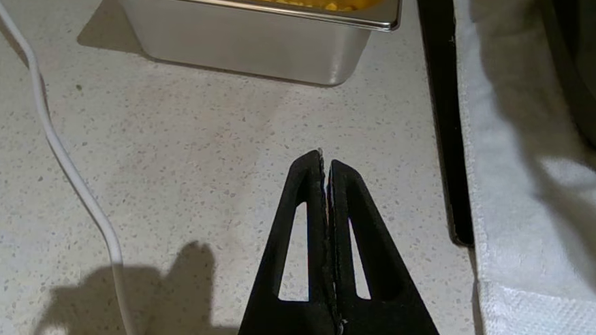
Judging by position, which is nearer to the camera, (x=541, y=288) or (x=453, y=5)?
(x=541, y=288)

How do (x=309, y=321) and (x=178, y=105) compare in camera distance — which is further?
(x=178, y=105)

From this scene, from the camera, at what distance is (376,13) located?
32.1cm

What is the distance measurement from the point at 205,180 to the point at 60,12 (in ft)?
0.833

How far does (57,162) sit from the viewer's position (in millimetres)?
327

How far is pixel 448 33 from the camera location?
466 mm

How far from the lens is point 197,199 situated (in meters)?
0.318

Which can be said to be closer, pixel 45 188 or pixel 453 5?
pixel 45 188

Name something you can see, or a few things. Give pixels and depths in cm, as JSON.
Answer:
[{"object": "white towel", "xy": [555, 276], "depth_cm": 30.4}]

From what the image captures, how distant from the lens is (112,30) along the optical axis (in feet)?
1.385

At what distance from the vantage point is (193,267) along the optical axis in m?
0.287

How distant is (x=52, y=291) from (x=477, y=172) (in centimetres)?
31.7

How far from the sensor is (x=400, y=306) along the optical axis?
8.5cm

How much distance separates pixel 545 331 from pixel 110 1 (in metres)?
0.476

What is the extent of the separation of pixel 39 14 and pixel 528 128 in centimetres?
46.7

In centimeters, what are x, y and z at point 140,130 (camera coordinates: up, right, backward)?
(3.0, -12.8, -35.3)

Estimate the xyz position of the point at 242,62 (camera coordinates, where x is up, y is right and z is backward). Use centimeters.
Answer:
(9.1, -4.9, -38.8)

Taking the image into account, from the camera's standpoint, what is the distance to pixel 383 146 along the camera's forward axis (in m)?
0.368
